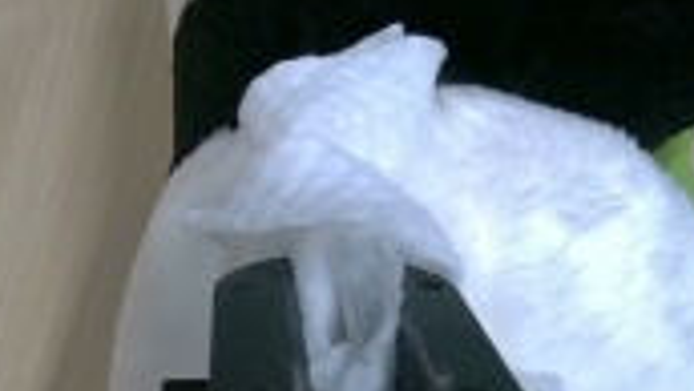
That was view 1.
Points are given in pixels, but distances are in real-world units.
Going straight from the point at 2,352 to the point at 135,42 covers 11 centimetres.
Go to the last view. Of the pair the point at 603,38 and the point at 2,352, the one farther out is the point at 2,352.
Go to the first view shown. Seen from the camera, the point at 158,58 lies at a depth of 28 centimetres.
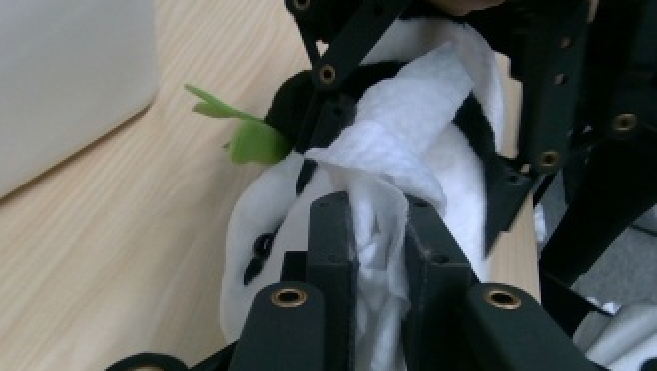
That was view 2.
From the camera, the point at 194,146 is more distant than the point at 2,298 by 9 centimetres.
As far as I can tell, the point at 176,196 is 28 centimetres from the camera.
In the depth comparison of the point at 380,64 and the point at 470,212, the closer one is the point at 470,212.
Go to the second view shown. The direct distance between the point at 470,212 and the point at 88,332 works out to 20 centimetres.
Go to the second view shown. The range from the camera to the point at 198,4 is 43 centimetres.
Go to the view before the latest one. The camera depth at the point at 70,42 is 27 centimetres.
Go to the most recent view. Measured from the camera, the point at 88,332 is 22 centimetres away.
